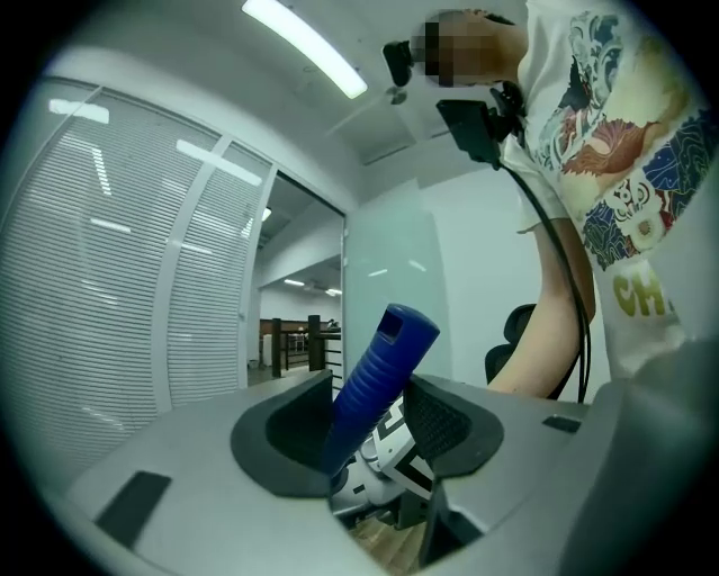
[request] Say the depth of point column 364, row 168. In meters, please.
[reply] Point column 364, row 168 sits about 2.50 metres away.
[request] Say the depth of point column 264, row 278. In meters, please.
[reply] Point column 264, row 278 sits about 4.19 metres away.
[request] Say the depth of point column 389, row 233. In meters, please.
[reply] Point column 389, row 233 sits about 1.55 metres away.
